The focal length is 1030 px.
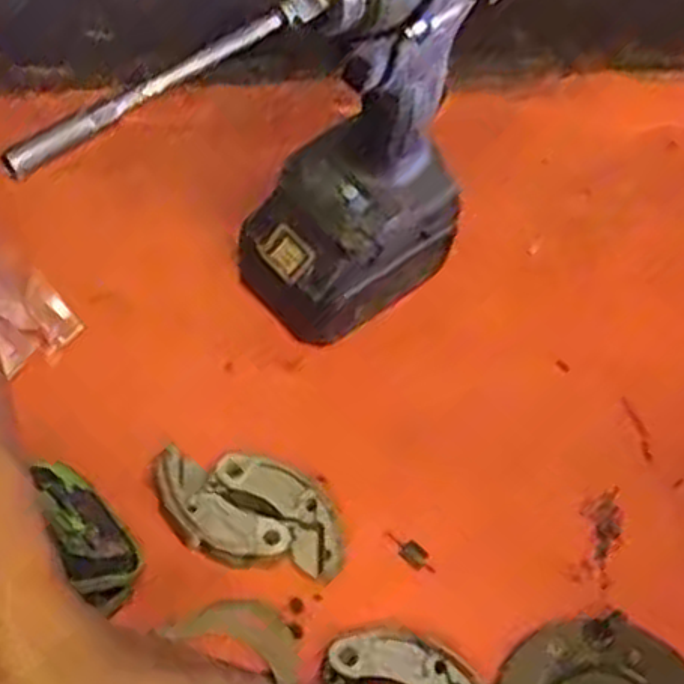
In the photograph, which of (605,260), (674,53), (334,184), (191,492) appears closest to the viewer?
(191,492)

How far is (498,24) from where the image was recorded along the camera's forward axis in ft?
2.552

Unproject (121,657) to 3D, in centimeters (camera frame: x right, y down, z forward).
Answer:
(-7.1, 10.2, 31.8)

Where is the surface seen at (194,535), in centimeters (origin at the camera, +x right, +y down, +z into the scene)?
(-7.6, 10.1, 52.4)

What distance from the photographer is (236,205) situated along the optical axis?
65.5cm

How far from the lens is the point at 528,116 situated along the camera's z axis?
2.482 ft

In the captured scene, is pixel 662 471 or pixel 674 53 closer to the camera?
pixel 662 471

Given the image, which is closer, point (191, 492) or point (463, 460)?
point (191, 492)

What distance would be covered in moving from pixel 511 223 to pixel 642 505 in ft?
0.654

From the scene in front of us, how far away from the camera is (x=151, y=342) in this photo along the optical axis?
24.19 inches

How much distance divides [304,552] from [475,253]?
23.7 cm

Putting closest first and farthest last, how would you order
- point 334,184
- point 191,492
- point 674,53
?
point 191,492
point 334,184
point 674,53

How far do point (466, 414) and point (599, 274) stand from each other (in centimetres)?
13.5

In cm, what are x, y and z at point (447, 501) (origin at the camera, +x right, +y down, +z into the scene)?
(5.8, 8.9, 57.7)

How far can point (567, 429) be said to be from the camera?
0.620 meters

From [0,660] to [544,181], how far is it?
1.685ft

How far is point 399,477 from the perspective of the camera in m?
0.577

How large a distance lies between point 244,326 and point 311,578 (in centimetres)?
16.5

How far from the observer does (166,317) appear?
618mm

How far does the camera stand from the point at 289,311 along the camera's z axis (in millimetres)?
625

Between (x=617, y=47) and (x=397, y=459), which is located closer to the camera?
(x=397, y=459)

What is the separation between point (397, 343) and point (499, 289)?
7.5cm

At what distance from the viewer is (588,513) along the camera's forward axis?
23.04 inches
